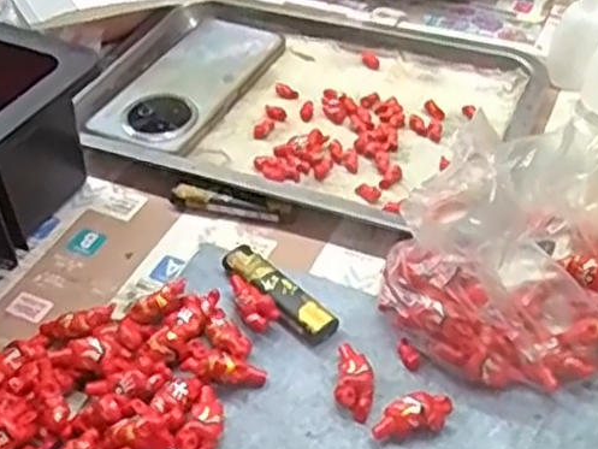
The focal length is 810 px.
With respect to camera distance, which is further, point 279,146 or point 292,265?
point 279,146

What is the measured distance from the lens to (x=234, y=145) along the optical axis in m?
0.553

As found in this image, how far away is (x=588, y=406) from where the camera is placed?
1.295 feet

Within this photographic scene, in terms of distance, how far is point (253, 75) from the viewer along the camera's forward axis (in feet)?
1.988

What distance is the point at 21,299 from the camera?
46.5cm

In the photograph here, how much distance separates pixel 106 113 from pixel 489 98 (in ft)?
0.892

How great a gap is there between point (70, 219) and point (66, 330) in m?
0.101

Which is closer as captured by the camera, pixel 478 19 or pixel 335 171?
pixel 335 171

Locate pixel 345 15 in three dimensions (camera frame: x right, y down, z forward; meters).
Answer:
(0.040, -0.177, 0.680)

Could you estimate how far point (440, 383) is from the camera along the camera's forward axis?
409 millimetres

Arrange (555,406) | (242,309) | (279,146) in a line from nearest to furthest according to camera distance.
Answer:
(555,406) < (242,309) < (279,146)

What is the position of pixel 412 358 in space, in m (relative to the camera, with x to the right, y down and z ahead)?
(0.059, 0.069, 0.415)

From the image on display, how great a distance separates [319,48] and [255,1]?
0.312 feet

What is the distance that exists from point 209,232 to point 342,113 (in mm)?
139

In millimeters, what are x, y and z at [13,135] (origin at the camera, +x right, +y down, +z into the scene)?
(-150, -47, 429)

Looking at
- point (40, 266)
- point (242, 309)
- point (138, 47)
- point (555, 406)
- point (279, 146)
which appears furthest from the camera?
point (138, 47)

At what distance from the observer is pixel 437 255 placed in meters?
0.403

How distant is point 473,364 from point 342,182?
16.7 cm

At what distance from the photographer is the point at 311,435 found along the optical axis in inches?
15.39

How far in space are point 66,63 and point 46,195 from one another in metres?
0.093

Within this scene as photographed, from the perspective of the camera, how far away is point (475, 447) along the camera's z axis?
0.382 m

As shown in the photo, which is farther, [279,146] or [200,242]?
[279,146]

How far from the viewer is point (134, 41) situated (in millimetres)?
630
